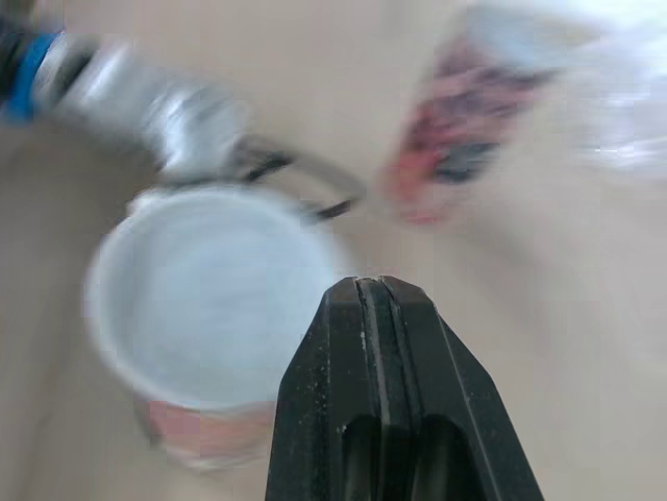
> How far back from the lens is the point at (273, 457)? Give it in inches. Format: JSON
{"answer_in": 2.1}
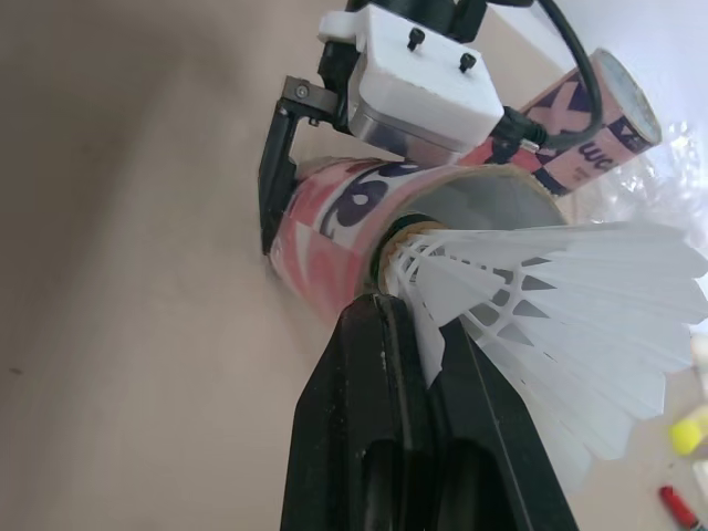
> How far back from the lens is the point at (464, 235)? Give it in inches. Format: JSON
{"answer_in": 3.8}
